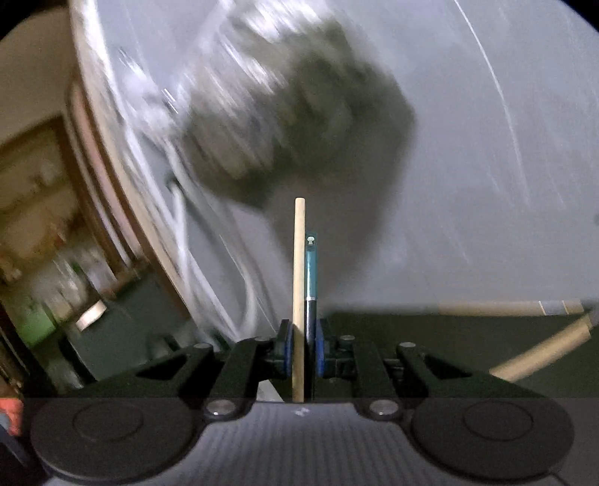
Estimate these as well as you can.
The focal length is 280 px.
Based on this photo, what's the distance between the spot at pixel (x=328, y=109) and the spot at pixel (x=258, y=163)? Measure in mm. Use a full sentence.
In the real scene, the spot at pixel (x=328, y=109) and the spot at pixel (x=258, y=163) are separated by 90 mm, point to point.
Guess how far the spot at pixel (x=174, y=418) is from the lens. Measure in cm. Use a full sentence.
From the viewpoint of this photo, the spot at pixel (x=174, y=418) is 4.6 cm away.
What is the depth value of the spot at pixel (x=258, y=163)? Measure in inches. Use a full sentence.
Measured from the camera, the spot at pixel (x=258, y=163) is 10.8 in away.
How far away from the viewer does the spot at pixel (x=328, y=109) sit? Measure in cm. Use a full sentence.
The z-distance from the camera to the spot at pixel (x=328, y=109) is 24.2 cm.
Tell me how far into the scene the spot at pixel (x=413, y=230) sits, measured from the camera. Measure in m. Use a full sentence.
The distance from the camera to the spot at pixel (x=413, y=230) is 0.365 m.
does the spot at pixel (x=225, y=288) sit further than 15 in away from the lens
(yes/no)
Yes
